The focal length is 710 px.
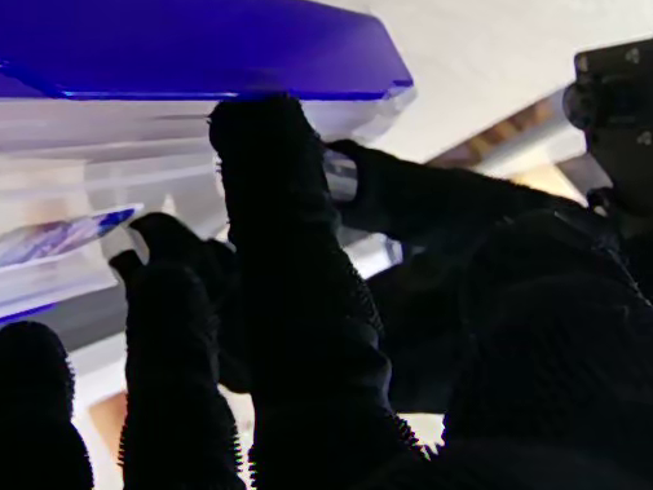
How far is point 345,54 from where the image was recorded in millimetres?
165

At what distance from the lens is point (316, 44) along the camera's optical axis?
154 millimetres

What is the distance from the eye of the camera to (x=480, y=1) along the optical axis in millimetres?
403

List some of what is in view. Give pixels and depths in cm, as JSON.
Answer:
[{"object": "long blue latch", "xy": [89, 21], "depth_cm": 11.0}]

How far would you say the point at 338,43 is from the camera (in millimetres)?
164

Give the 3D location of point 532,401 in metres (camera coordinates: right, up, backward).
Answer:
(0.019, -0.015, -0.074)

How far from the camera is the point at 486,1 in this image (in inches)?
16.06

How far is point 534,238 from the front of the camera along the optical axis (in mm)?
92

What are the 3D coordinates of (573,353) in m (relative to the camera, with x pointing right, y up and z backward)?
(0.024, -0.010, -0.076)

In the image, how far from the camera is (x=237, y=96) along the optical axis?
13.0 cm

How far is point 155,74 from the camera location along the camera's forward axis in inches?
4.64
